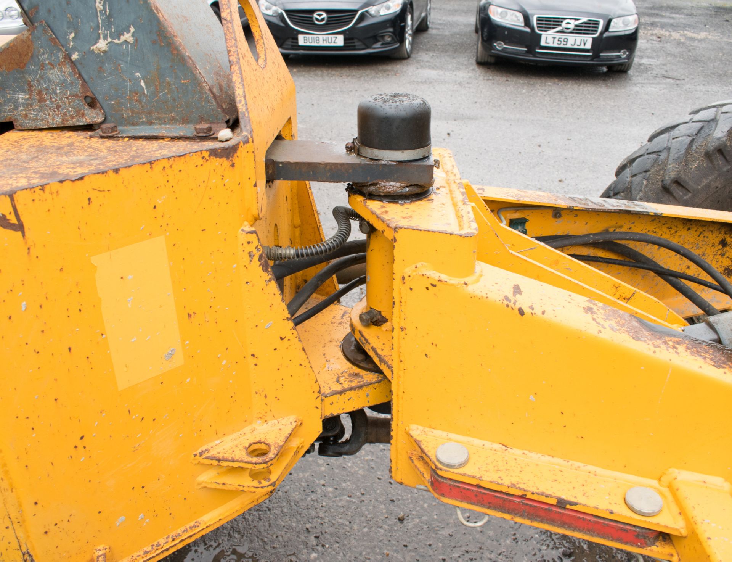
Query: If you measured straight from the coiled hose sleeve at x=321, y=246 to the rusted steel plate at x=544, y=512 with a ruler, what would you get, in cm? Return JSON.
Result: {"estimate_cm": 82.3}
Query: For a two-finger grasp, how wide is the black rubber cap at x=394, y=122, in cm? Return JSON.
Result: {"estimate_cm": 16.7}
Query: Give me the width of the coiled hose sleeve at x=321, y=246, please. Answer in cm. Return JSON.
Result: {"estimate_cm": 2.8}
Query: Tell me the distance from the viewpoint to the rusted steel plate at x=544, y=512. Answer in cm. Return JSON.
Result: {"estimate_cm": 208.8}
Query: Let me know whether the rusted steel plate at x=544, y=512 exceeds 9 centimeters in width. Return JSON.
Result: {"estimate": false}
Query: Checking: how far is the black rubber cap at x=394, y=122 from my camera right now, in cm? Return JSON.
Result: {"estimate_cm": 208.2}
